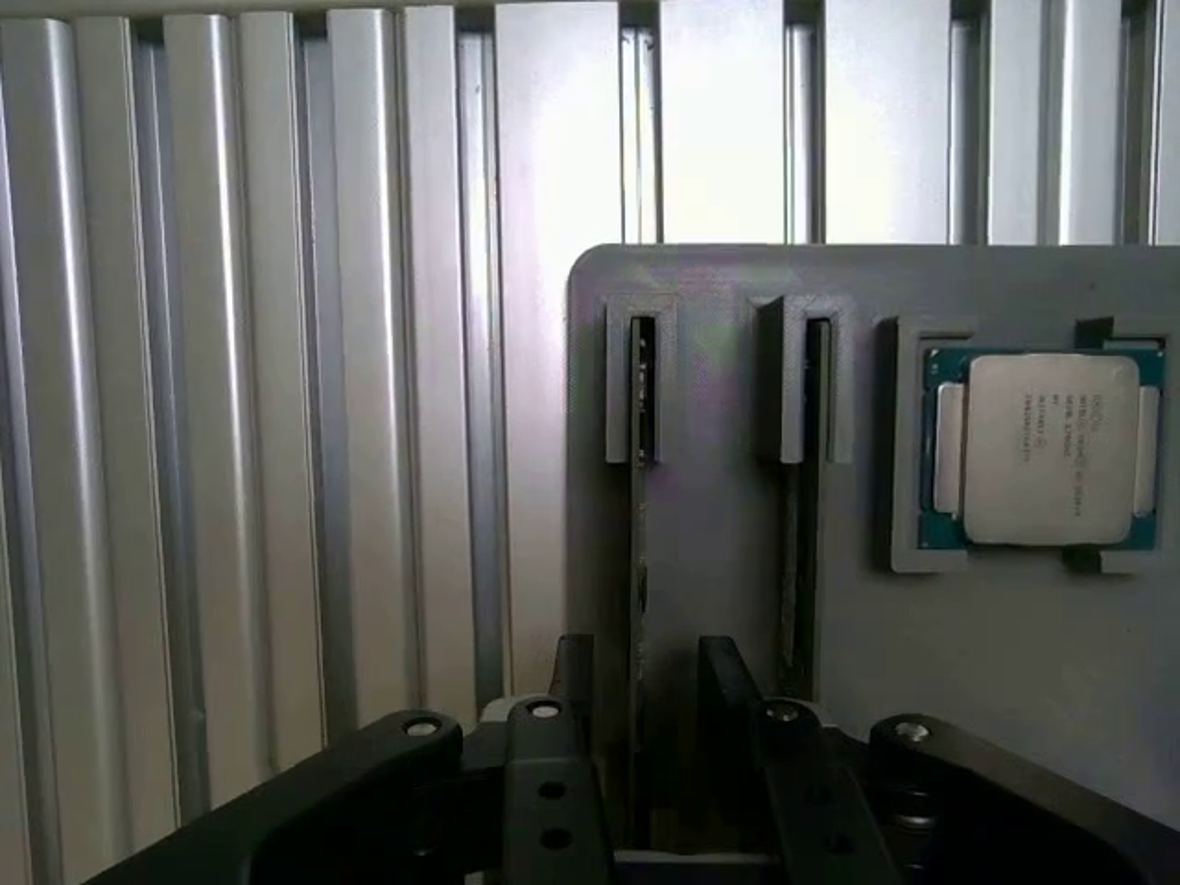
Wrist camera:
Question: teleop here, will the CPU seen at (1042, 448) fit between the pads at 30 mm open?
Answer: no

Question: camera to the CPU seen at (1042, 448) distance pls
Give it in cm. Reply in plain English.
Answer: Seen from the camera, the CPU seen at (1042, 448) lies at a depth of 15.8 cm.

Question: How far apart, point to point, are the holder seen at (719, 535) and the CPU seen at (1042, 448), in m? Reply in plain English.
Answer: A string stretched from the holder seen at (719, 535) to the CPU seen at (1042, 448) would measure 0.073 m.

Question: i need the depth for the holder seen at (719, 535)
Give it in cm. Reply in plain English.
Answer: Seen from the camera, the holder seen at (719, 535) lies at a depth of 17.4 cm.

